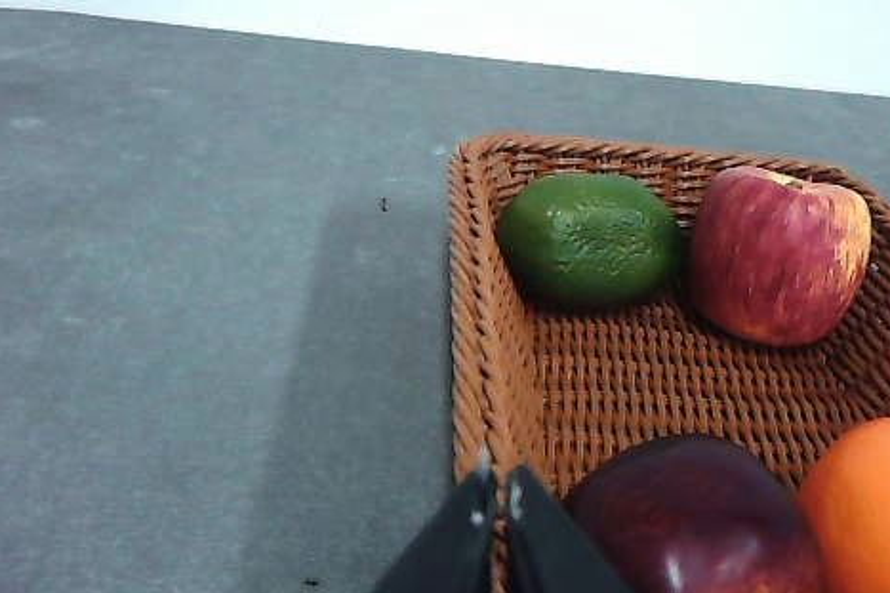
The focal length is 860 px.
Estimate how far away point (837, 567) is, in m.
0.22
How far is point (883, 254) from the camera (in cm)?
36.8
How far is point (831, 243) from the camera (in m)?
0.34
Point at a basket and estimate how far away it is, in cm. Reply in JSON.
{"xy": [555, 391], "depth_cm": 32.6}
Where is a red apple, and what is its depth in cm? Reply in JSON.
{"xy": [780, 245], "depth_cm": 33.3}
